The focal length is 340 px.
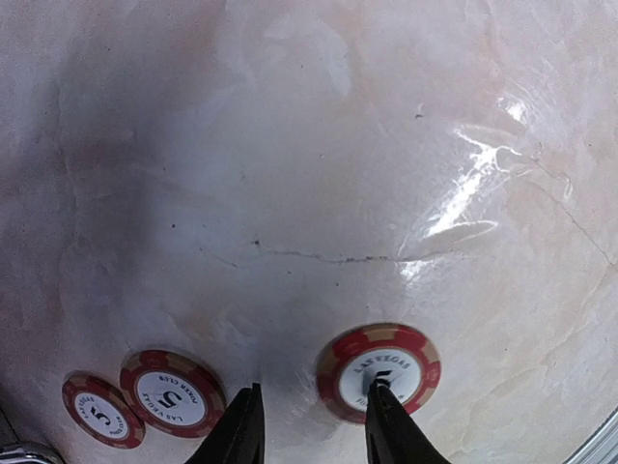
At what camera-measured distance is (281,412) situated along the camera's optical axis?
0.106 metres

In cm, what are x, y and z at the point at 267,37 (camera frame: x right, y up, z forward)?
(-1.1, 4.9, 7.6)

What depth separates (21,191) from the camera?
86 millimetres

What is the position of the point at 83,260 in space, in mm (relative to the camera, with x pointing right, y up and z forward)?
(-72, -9, 92)

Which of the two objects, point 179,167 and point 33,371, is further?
point 33,371

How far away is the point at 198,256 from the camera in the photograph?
91mm

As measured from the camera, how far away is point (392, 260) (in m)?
0.091

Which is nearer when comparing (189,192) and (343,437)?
(189,192)

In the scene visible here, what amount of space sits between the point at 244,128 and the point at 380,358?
75 mm

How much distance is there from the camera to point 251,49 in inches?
3.02

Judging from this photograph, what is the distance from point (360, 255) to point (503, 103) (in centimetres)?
5.8

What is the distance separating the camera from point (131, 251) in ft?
0.299

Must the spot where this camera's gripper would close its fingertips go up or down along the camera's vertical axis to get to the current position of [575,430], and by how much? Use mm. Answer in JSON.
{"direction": "down", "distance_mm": 48}

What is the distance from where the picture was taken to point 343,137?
0.270 ft

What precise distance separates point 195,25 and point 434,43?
0.062 m

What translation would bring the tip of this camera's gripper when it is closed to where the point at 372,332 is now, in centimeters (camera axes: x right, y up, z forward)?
(1.7, 2.2, 0.2)

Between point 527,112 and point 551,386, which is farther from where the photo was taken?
point 551,386

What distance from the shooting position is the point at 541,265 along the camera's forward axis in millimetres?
91

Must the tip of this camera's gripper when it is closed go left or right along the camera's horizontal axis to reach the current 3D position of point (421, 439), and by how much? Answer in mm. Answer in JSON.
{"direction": "right", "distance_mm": 23}

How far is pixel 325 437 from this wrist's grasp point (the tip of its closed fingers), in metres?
0.028

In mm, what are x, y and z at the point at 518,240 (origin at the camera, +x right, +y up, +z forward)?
(62, -2, 89)

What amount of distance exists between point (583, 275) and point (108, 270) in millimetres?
157

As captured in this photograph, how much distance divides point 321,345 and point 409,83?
7.7cm

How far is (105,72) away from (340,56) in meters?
0.065

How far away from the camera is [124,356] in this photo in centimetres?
10.1
